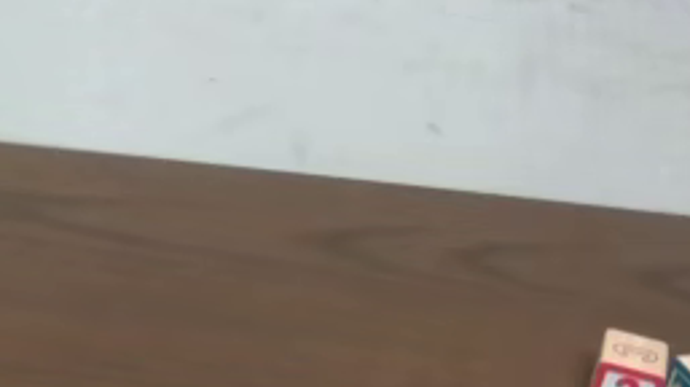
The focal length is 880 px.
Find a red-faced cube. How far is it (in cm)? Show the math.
Pixel: (629, 377)
Opposite edges: (597, 370), (662, 386)
Span in pixels = sqrt((662 - 597)^2 + (386 - 370)^2) = 67 px
Real span ≈ 2.8 cm
Depth = focal length * real span / span in pixels = 880 * 2.8 / 67 = 36.8 cm
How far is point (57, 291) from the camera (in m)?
0.46
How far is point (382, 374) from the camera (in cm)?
41.7
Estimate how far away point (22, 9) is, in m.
0.55
